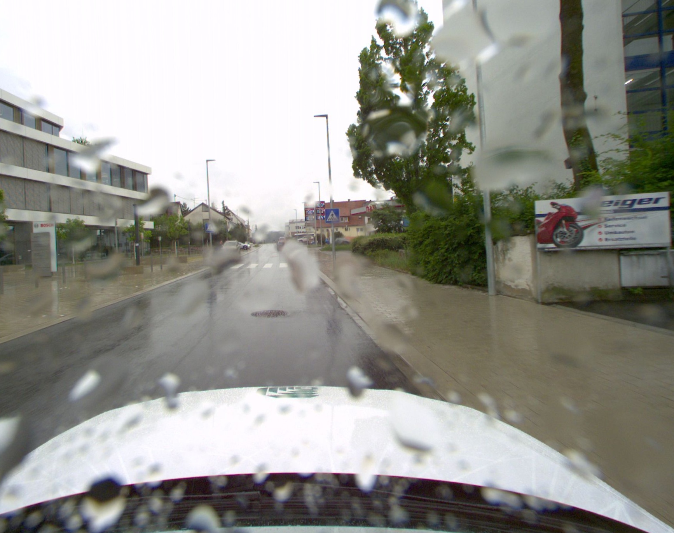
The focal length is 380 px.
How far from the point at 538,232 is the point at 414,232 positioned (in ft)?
19.7

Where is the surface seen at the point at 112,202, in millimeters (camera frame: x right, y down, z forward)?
(-29814, -8223, 45646)

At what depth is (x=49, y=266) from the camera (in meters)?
17.7

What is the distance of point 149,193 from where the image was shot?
177 ft

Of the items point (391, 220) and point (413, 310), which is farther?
point (391, 220)

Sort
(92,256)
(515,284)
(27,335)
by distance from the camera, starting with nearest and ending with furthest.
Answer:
1. (27,335)
2. (515,284)
3. (92,256)

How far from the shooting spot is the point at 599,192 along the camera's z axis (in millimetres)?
8939

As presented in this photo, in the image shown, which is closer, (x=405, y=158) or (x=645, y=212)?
(x=645, y=212)

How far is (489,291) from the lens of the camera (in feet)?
31.2

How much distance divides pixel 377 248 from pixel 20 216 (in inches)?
1337

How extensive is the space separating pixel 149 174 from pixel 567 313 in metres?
58.9

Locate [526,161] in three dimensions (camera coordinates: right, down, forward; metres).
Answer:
(10.05, -5.70, 21.99)

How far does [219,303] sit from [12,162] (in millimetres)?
25549

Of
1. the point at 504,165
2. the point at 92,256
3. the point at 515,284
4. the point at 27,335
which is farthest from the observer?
the point at 92,256

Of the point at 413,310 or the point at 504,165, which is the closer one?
the point at 413,310

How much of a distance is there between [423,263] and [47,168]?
4215 centimetres

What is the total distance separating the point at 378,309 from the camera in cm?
813

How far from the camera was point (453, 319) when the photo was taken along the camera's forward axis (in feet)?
23.0

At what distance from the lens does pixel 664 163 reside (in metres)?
8.78

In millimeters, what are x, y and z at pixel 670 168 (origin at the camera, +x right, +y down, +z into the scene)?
(6608, -1994, 8606)

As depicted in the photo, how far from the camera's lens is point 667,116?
879 centimetres

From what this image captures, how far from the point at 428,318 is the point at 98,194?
4921 cm

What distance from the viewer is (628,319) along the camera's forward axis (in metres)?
6.68
